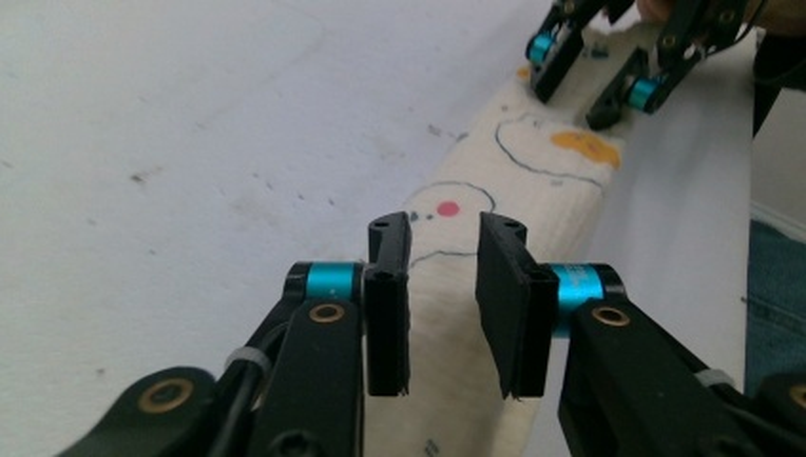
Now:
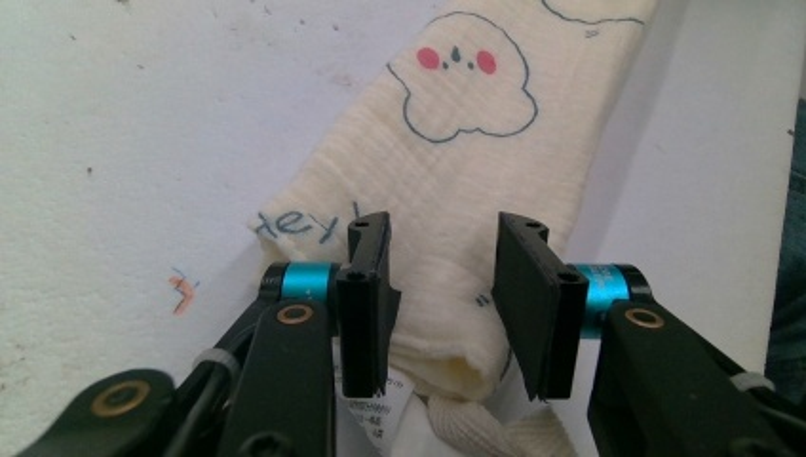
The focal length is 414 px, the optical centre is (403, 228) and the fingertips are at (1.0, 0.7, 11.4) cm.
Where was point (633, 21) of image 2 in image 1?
[593, 183]
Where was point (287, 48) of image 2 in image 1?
[287, 227]
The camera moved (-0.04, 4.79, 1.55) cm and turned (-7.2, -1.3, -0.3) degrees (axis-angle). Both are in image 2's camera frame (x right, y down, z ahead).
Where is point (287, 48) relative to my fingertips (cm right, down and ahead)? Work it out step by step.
Same point in image 1: (287, 227)
Lens distortion: small
Without the rotation = (287, 227) rotated by (7.2, 1.3, 0.3) degrees = (296, 174)
Shift in y = 174 - 48 = 126 px
Pixels from centre = 174 - 228 = -54 px
Depth = (focal length * move down - pixels from centre * move ahead) / shift = (414 * 4.79 - (-54) * 1.55) / 126 = (1983.06 - (-83.7)) / 126 = 2066.76 / 126 = 16.4 cm
Right of the camera = (x - centre x) * depth / focal length = (287 - 403) * 16.4 / 414 = -4.6 cm
Down from the camera = (y - centre y) * depth / focal length = (48 - 228) * 16.4 / 414 = -7.1 cm
Offset = (right, down, depth) - fingertips = (-4.6, -7.1, 16.4) - (1.0, 0.7, 11.4) = (-5.6, -7.8, 5.0) cm
Between the fingers? no
